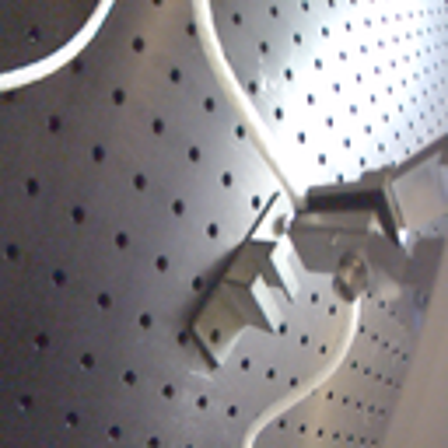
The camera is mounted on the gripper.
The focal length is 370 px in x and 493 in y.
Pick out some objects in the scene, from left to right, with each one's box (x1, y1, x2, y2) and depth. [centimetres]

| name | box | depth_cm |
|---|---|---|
| white cable | [0, 0, 116, 94] | 13.9 |
| metal bracket | [192, 196, 301, 364] | 22.4 |

